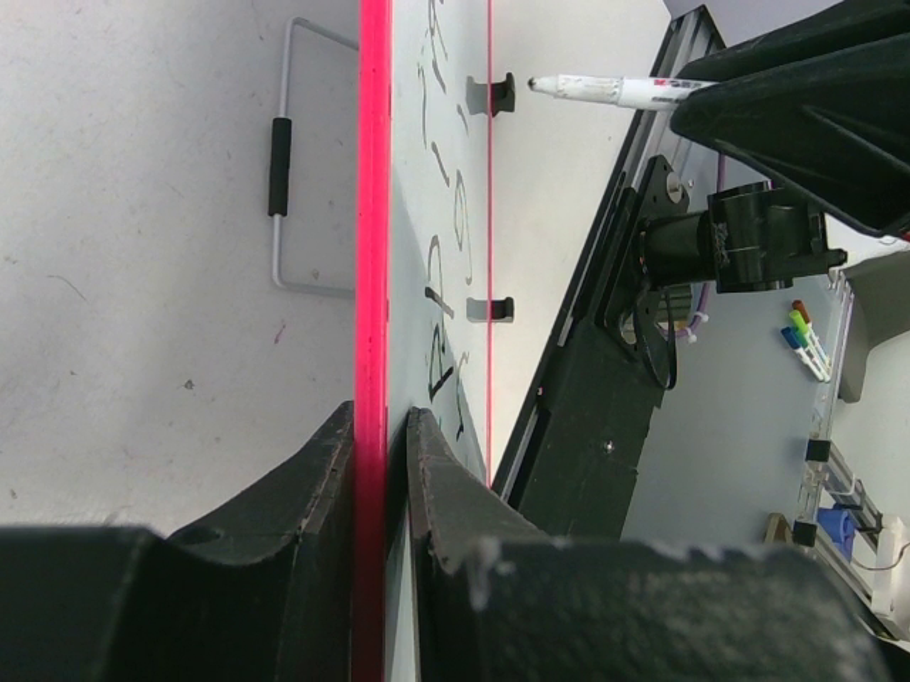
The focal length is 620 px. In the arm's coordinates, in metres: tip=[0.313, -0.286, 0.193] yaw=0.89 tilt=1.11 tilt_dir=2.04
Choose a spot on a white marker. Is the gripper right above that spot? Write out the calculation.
White marker: at (637, 93)
Spot straight below the gripper: (152, 404)
Gap right in the image ≈ 0.090 m
Gap up in the image ≈ 0.105 m
Image right, in the arm's axes = (cos(yaw), sin(yaw)) = (cos(0.89), sin(0.89)) = (0.629, 0.777)
Image up, in the arm's axes = (-sin(yaw), cos(yaw)) = (-0.777, 0.629)
Move = gap right * image right + gap up * image up = 0.090 * (0.629, 0.777) + 0.105 * (-0.777, 0.629) = (-0.025, 0.136) m
New position = tip + move = (0.313, -0.286) + (-0.025, 0.136) = (0.288, -0.150) m
Length of the move = sqrt((-0.025)^2 + 0.136^2) = 0.138 m
Lined up (within 0.02 m)? 0.138 >= 0.02, so no
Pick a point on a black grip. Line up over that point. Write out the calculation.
Black grip: at (282, 124)
Spot straight below the gripper: (152, 404)
Gap right in the image ≈ 0.060 m
Gap up in the image ≈ 0.153 m
Image right, in the arm's axes = (cos(yaw), sin(yaw)) = (cos(0.89), sin(0.89)) = (0.629, 0.777)
Image up, in the arm's axes = (-sin(yaw), cos(yaw)) = (-0.777, 0.629)
Move = gap right * image right + gap up * image up = 0.060 * (0.629, 0.777) + 0.153 * (-0.777, 0.629) = (-0.081, 0.143) m
New position = tip + move = (0.313, -0.286) + (-0.081, 0.143) = (0.232, -0.143) m
Length of the move = sqrt((-0.081)^2 + 0.143^2) = 0.164 m
Lined up already (within 0.02 m)? 0.164 >= 0.02, so no
